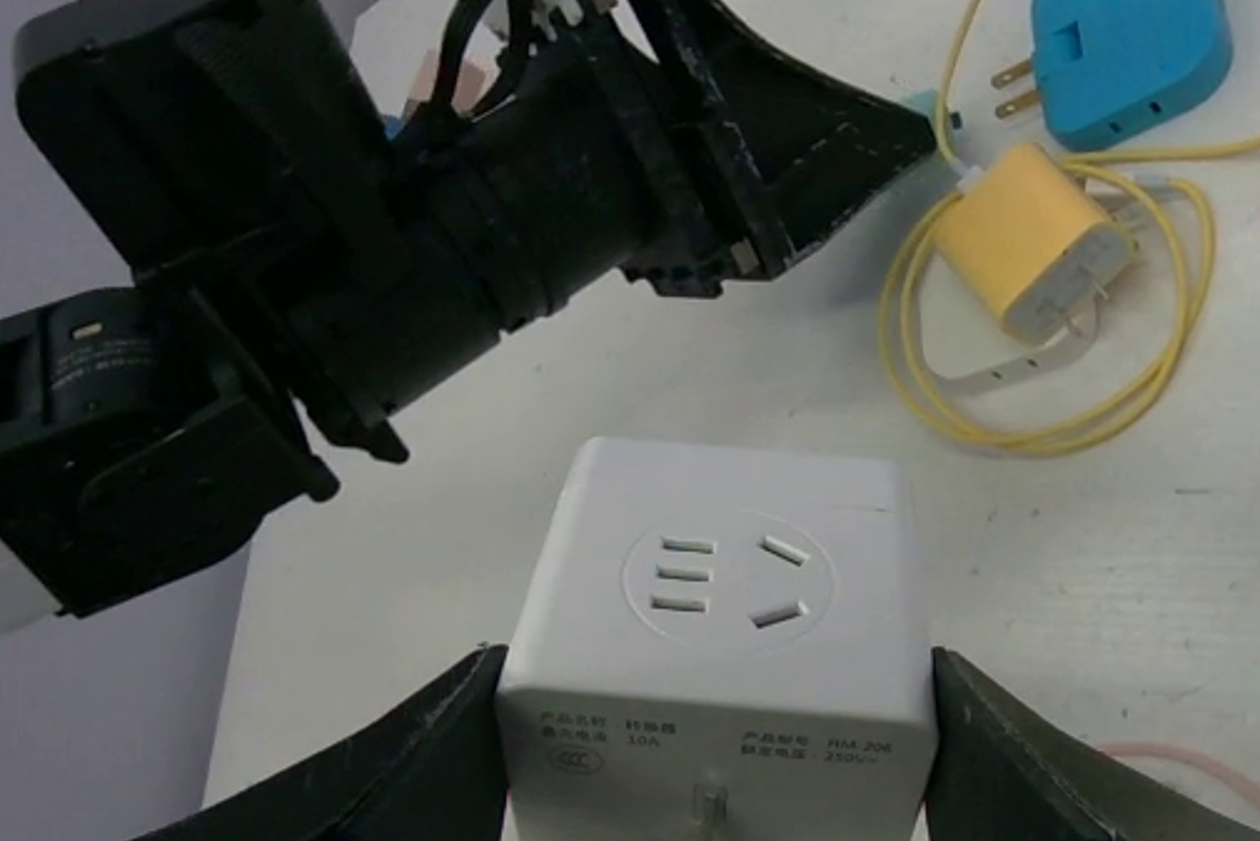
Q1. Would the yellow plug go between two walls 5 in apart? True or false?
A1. True

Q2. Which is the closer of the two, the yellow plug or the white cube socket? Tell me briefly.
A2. Closer: the white cube socket

